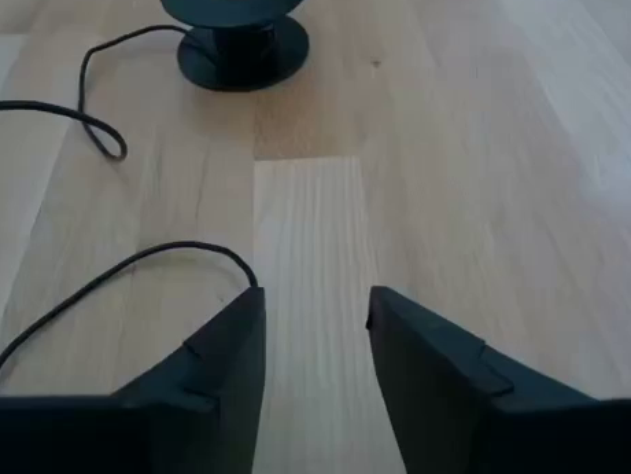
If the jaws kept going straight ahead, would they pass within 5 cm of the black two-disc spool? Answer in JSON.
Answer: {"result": false}
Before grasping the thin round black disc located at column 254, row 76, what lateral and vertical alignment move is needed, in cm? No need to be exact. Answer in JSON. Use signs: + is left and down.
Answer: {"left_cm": 2, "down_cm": -5}
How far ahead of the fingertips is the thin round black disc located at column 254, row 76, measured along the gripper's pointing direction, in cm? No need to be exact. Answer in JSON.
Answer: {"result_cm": 13}
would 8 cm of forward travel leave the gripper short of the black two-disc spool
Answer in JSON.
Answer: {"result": true}
